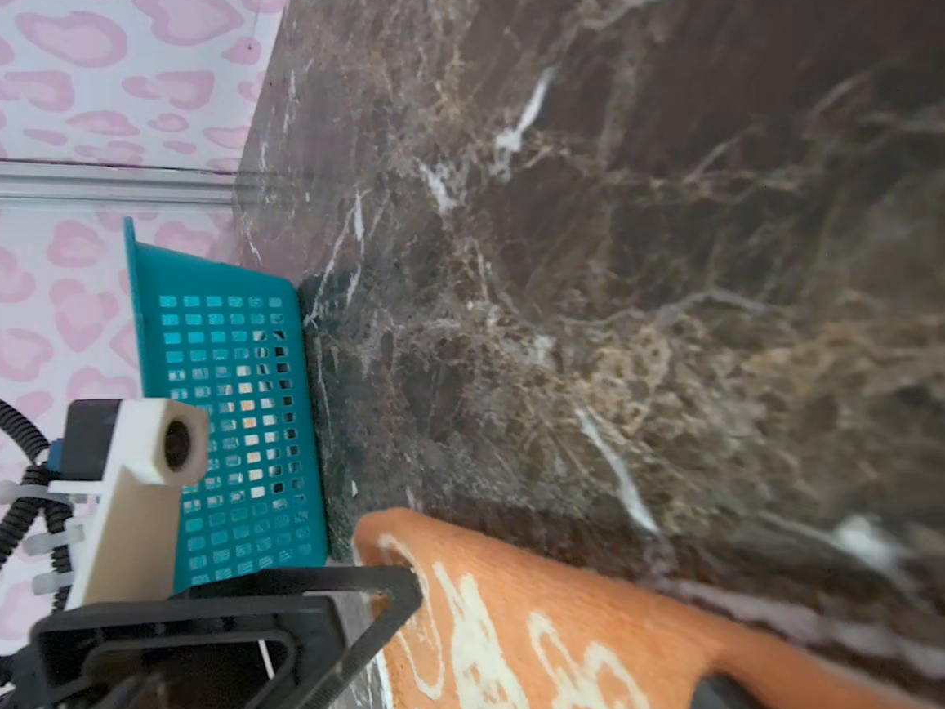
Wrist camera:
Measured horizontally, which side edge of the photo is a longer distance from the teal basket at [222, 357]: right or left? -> Right.
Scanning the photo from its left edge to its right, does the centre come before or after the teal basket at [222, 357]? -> After.
